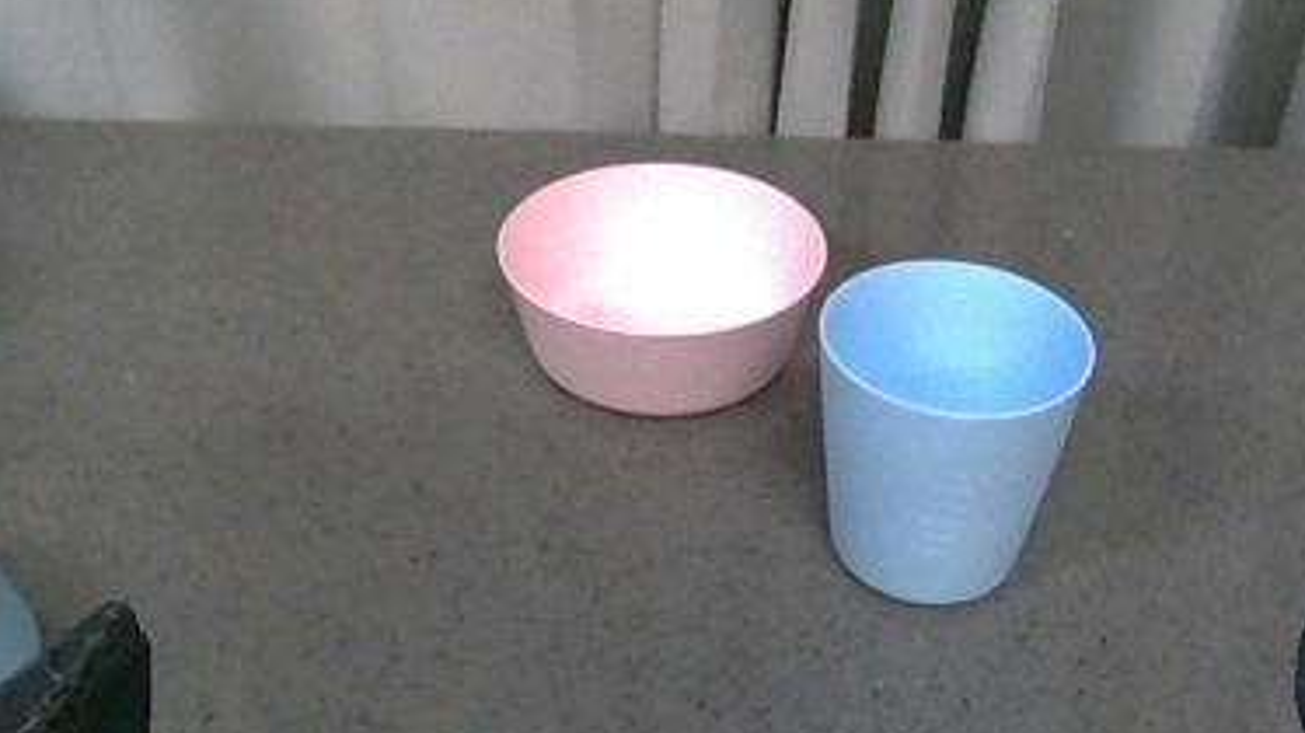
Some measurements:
Does a 20 cm opening suffice to grasp the blue cup at pixel (957, 361) across its width? (Y/N)
Y.
Sanity check: how long is the blue cup at pixel (957, 361) really? A rough figure will do. Tell me briefly.
Looks like 10 cm.
Give me the depth of the blue cup at pixel (957, 361). A rough figure will do. Tell me briefly.
The camera is 43 cm from the blue cup at pixel (957, 361).
Need depth of the bowl at pixel (661, 280) from the camera. A rough figure will do. Tell me briefly.
56 cm, roughly.
